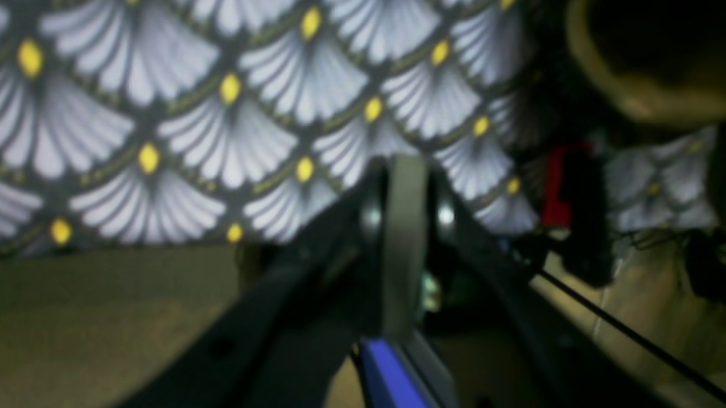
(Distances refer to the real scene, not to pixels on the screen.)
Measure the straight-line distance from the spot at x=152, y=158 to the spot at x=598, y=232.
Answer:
147 millimeters
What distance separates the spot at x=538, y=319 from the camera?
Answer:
69 millimeters
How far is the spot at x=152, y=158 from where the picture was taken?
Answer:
111 millimeters
